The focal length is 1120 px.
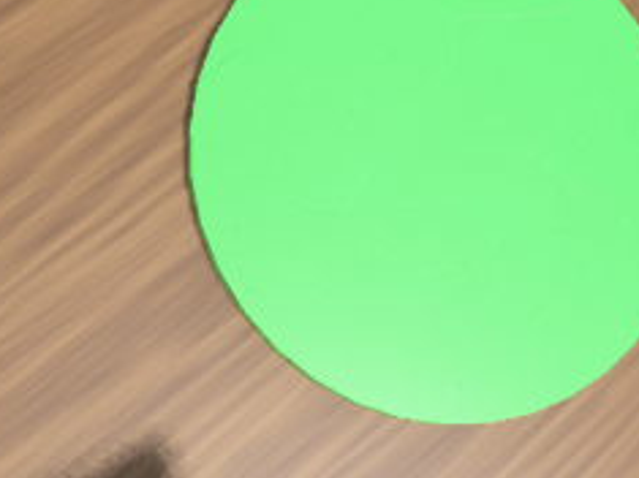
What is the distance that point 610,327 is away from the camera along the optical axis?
0.187 m

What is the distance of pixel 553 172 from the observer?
0.622ft

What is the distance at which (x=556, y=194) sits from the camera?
0.620ft

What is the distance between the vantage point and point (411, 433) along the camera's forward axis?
18.1 cm

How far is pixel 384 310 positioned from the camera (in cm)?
17.9

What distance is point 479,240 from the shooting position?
185 millimetres

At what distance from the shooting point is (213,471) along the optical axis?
0.174 m

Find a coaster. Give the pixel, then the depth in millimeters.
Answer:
(439, 167), 185 millimeters

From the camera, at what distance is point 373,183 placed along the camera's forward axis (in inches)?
7.19
